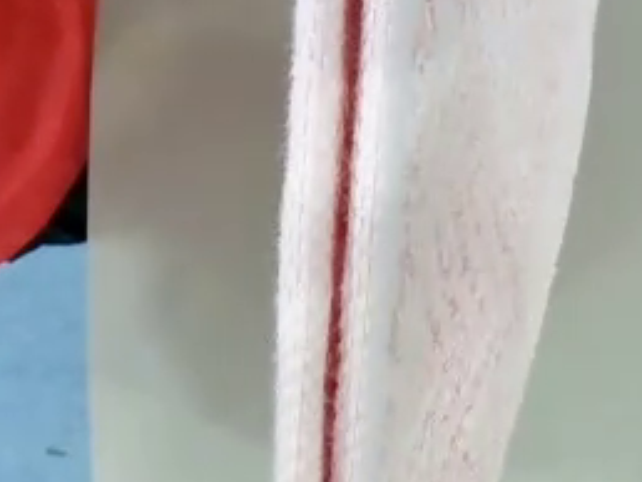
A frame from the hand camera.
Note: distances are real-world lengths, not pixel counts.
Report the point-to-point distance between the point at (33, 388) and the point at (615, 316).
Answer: Roughly 146.0 cm
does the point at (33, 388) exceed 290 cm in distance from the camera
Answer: No
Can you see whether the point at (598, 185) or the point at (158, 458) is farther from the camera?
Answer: The point at (158, 458)
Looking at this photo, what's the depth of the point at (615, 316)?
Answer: Roughly 48.1 cm
